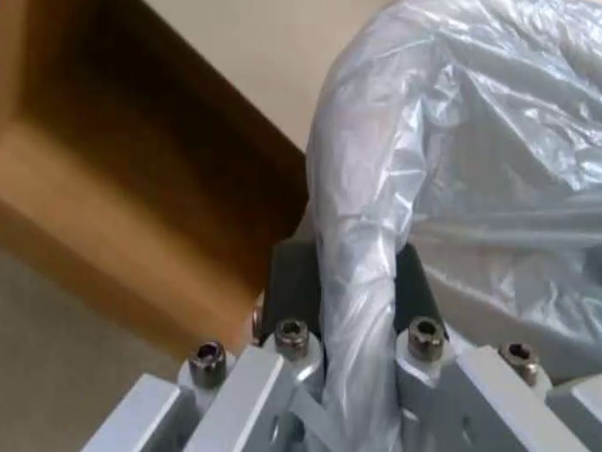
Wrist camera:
Of the point at (x=218, y=161) and the point at (x=384, y=124), the one with the larger depth is the point at (x=218, y=161).
Comparing the point at (x=0, y=144) and the point at (x=355, y=167), the smaller distance from the camera belongs to the point at (x=355, y=167).
From the point at (x=384, y=124) to the point at (x=549, y=176) it is 8.2cm.
The depth of the point at (x=155, y=225) is 46.9cm.
Looking through the camera, the point at (x=549, y=176) is about 17.6cm away.
In the real scene, the point at (x=0, y=144) and the point at (x=218, y=161) are separated by 26.6cm, point to point.
The z-distance from the camera to the point at (x=339, y=105) is 14.9cm.
